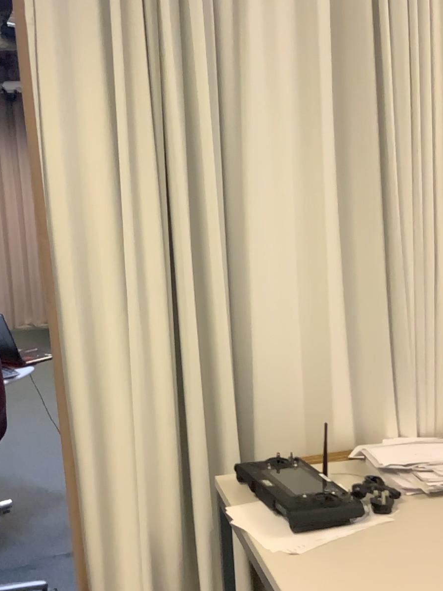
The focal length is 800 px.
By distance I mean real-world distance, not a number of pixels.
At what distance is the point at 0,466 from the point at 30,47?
9.08ft

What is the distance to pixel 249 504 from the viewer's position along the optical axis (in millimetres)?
1786

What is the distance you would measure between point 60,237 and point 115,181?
0.66ft

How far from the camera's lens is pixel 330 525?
1.66m

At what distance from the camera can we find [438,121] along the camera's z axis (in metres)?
2.16

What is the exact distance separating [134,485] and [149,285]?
55 cm

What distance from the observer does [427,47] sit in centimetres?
212

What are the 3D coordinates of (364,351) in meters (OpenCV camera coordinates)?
(0.40, 0.16, 2.28)

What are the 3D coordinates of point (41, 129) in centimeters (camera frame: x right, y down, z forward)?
(-45, -41, 195)

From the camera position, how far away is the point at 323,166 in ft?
7.15

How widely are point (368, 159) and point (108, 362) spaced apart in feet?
2.90

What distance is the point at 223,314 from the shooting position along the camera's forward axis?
2.14 metres

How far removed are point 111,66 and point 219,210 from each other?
18.0 inches

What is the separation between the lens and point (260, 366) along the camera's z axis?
2174 millimetres

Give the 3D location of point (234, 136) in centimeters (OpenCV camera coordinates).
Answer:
(3, -41, 209)

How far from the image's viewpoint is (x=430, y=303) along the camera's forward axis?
2.24 meters

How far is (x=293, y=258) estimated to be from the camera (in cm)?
217
